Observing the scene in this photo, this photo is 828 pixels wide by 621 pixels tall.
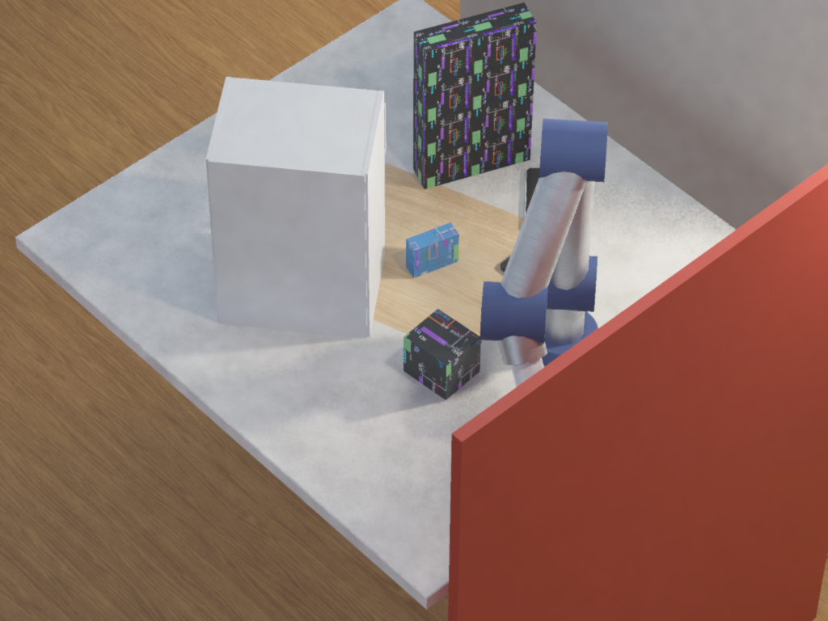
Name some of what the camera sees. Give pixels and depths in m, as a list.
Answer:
- box [441, 354]: 4.461 m

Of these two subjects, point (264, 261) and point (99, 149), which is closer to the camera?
point (264, 261)

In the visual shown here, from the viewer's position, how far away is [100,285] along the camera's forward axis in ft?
15.307

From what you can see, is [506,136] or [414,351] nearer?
[414,351]

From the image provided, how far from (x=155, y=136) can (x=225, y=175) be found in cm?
169.9

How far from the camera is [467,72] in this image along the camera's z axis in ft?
15.247

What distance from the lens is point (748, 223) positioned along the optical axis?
415.8 centimetres

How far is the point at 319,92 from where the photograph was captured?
14.561 feet

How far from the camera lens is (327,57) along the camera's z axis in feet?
16.472

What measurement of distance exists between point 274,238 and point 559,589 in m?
0.687

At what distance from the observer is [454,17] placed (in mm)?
6273

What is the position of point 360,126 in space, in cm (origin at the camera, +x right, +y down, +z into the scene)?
(-8.1, -27.7, 439.0)

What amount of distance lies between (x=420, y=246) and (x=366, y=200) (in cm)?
28.7

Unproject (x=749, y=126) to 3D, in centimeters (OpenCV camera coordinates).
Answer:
(55.4, -30.3, 480.2)

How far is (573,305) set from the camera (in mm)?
4453

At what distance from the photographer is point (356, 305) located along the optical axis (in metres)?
4.538

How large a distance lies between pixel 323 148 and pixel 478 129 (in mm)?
465
